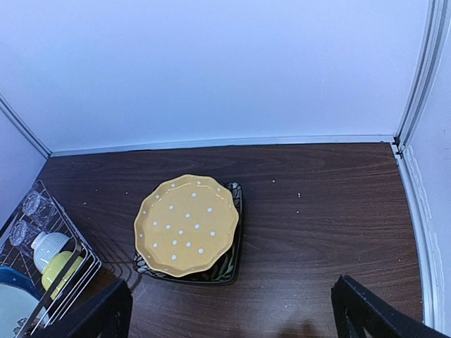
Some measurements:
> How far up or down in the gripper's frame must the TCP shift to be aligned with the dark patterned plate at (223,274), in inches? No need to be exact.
In the gripper's frame, the vertical correction needed to align with the dark patterned plate at (223,274) is 8 in down.
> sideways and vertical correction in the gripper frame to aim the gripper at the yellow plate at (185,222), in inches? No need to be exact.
Aligning the claw with the yellow plate at (185,222) in the gripper's frame takes 3 in left and 7 in down.
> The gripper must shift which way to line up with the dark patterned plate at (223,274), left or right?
Left, judging by the image.
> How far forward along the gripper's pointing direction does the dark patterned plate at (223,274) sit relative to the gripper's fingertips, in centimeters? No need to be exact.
The dark patterned plate at (223,274) is 19 cm ahead.
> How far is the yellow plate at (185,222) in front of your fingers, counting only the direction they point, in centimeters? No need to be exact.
The yellow plate at (185,222): 28 cm.
